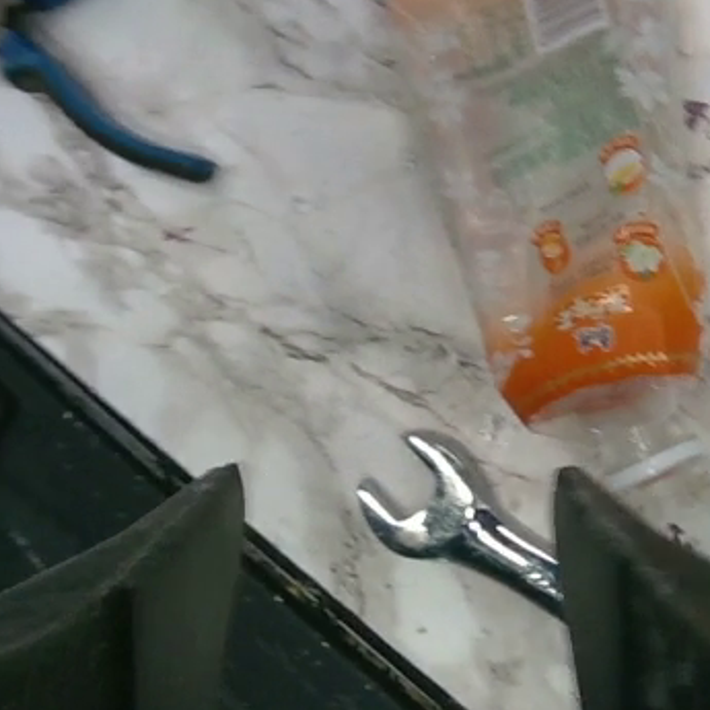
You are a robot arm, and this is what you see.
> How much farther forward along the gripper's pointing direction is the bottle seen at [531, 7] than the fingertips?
The forward distance from the fingertips along the approach axis to the bottle seen at [531, 7] is 15.8 cm.
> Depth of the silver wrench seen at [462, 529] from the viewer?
Relative to the camera, the silver wrench seen at [462, 529] sits at a depth of 27.5 cm.
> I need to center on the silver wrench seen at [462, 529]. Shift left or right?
To center on the silver wrench seen at [462, 529], the arm must translate right.
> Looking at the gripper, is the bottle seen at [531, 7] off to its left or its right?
To line up with the bottle seen at [531, 7], the gripper must shift right.
